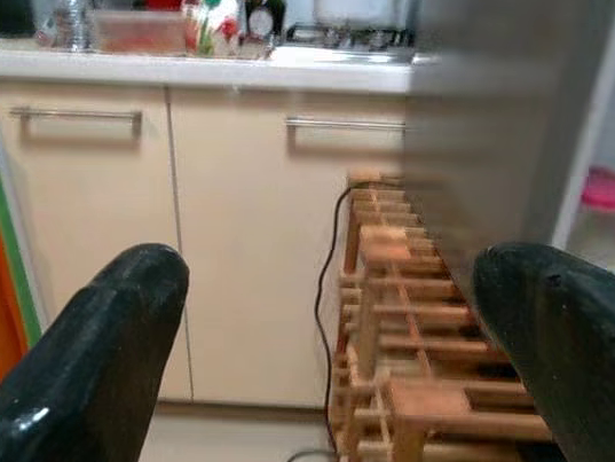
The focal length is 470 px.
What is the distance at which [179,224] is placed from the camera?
804 mm

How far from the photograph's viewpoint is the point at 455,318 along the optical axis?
1.389 ft

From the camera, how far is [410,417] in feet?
1.038

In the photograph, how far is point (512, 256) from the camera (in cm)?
9.1

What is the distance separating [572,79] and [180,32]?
1.992 feet

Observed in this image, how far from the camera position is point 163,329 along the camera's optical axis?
0.284 ft

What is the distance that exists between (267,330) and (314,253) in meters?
0.193

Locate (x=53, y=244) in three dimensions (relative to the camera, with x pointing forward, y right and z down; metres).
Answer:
(0.832, -0.466, 0.025)

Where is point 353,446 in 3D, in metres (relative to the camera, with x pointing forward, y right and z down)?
(0.626, 0.061, 0.290)

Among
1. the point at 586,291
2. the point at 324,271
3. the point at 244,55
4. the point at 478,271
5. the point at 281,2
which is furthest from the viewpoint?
the point at 281,2

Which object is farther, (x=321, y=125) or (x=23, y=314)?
(x=23, y=314)

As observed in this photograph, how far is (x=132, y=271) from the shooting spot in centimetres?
8.1

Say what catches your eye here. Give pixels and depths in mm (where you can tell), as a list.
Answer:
- dark glass bottle [262,6]
- carton [210,15]: 679 mm

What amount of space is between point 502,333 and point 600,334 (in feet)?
0.101

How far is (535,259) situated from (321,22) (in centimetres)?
100.4

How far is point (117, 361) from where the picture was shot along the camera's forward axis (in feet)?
0.212

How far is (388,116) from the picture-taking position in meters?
0.716

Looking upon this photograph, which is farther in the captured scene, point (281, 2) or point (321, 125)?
point (281, 2)
